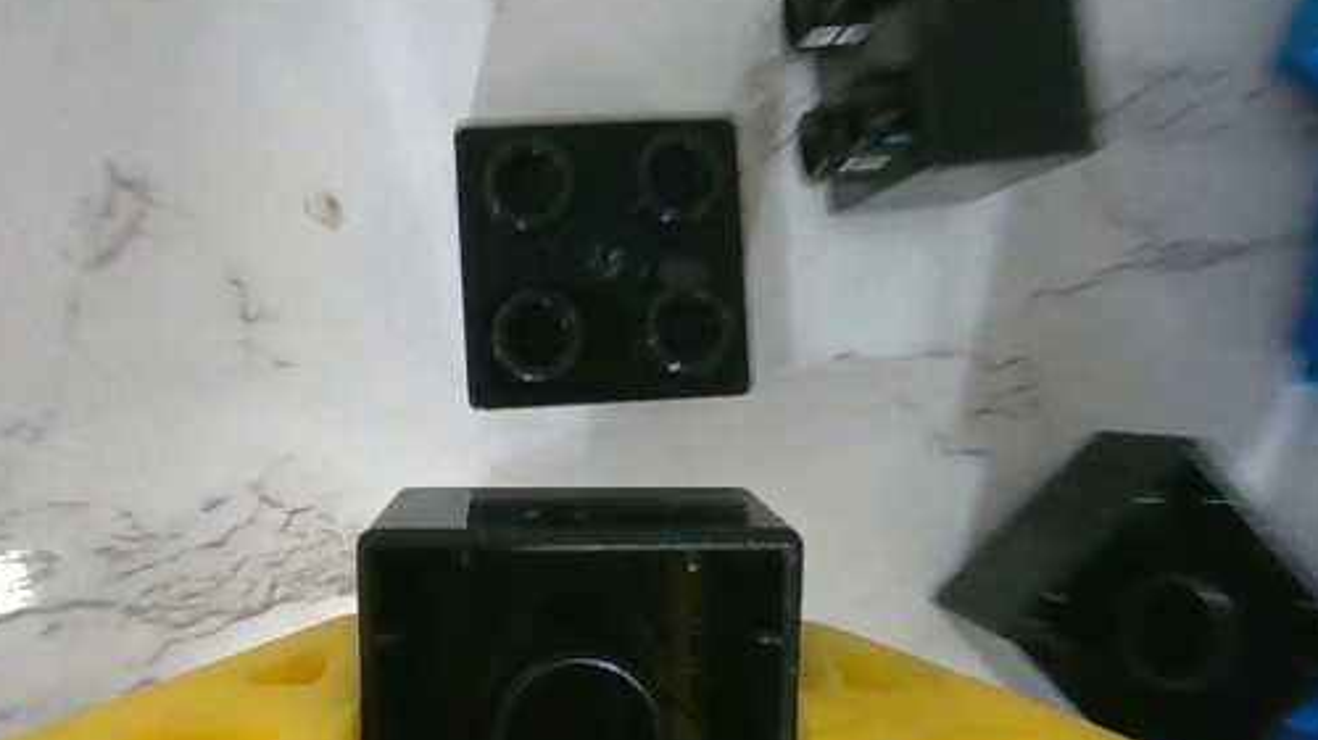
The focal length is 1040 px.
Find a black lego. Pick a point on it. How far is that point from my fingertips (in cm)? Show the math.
Where the fingertips would meet: at (581, 677), depth ≈ 9.5 cm
Black lego: at (581, 717), depth ≈ 7.8 cm
Ahead = object depth - fingertip depth = 7.8 - 9.5 = -1.7 cm
Right of the fingertips ≈ 0.0 cm
Down from the fingertips ≈ -0.2 cm
Distance = √(ahead² + right² + down²) = √((-1.7)² + 0.0² + (-0.2)²) = 1.7 cm
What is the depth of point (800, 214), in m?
0.135
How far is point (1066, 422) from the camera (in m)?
0.137
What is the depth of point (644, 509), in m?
0.086
